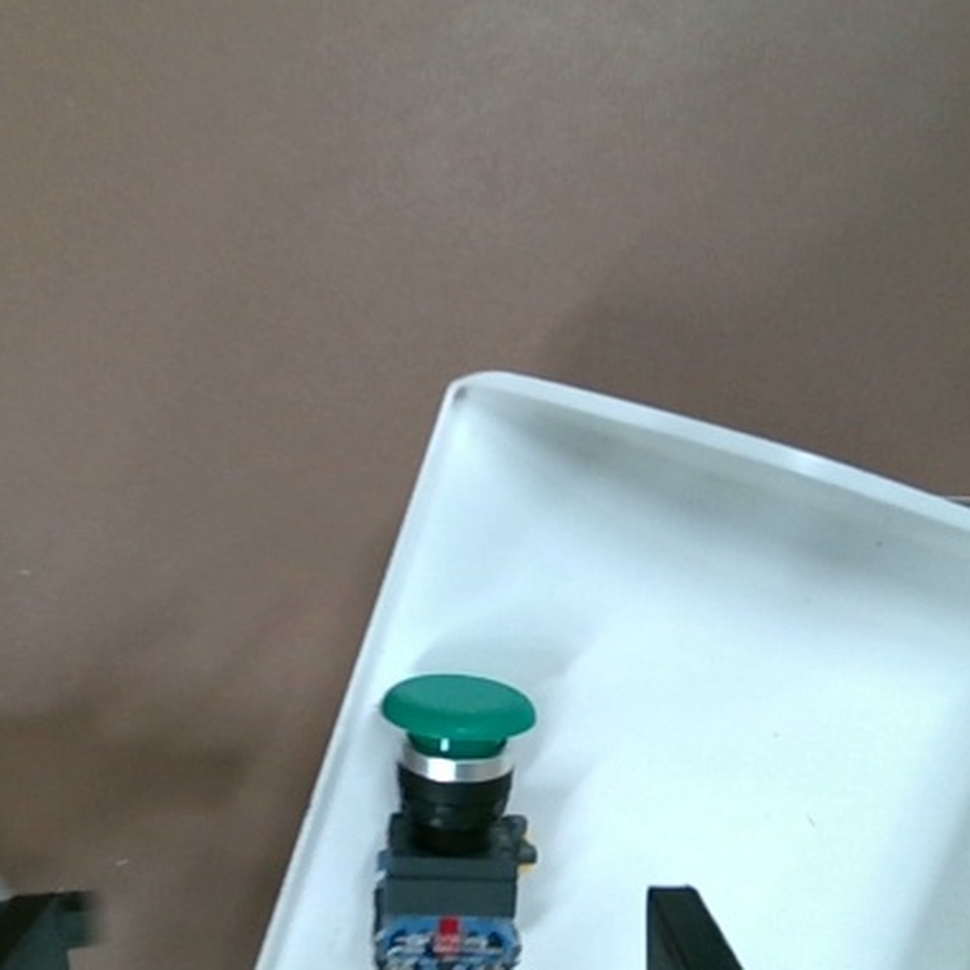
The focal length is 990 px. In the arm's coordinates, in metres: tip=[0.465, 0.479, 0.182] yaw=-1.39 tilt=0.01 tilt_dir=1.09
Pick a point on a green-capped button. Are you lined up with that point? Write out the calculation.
Green-capped button: pixel (456, 716)
Going straight down, the gripper lands at: (377, 741)
Error right in the image ~ 0.020 m
Error up in the image ~ 0.014 m
Image right, in the arm's axes = (cos(yaw), sin(yaw)) = (cos(-1.39), sin(-1.39)) = (0.180, -0.984)
Image up, in the arm's axes = (-sin(yaw), cos(yaw)) = (0.984, 0.180)
Move = error right * image right + error up * image up = 0.020 * (0.180, -0.984) + 0.014 * (0.984, 0.180) = (0.017, -0.017) m
Goal = tip + move = (0.465, 0.479) + (0.017, -0.017) = (0.482, 0.462) m
Distance to move = sqrt(0.017**2 + (-0.017)**2) = 0.024 m
Lined up (within 0.02 m)? 0.024 >= 0.02, so no
